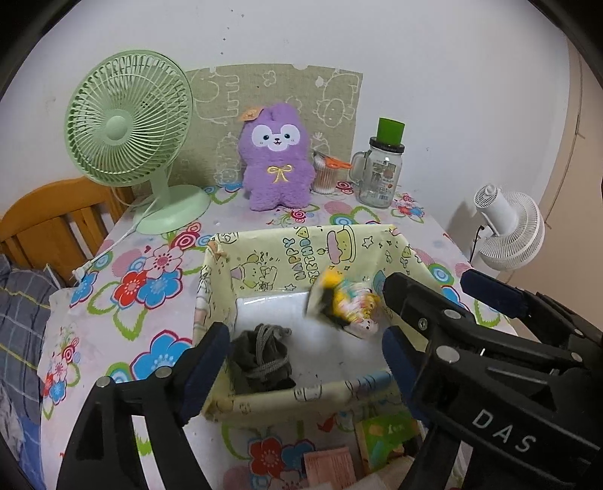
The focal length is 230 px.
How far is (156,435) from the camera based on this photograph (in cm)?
4.1

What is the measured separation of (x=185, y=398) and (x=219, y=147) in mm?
510

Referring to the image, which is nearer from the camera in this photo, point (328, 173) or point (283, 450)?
point (283, 450)

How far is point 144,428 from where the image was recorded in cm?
14.1

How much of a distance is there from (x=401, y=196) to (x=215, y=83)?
1.644ft

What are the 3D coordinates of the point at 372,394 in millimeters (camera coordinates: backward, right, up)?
(-118, 41, -78)

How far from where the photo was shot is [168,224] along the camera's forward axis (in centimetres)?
36.0

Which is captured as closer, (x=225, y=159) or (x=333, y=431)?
(x=333, y=431)

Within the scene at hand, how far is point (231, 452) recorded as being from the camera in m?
0.146

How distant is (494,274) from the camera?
98.4cm

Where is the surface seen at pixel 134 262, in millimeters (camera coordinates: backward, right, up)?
(-301, -274, 3)

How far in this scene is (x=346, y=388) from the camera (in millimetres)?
112

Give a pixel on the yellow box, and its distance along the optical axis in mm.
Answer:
(301, 248), 227 mm

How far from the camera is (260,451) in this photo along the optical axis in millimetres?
150

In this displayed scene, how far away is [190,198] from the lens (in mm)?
407

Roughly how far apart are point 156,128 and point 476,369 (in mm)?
364

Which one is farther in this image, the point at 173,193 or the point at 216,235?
the point at 173,193

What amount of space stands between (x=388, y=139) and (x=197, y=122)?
1.291 feet
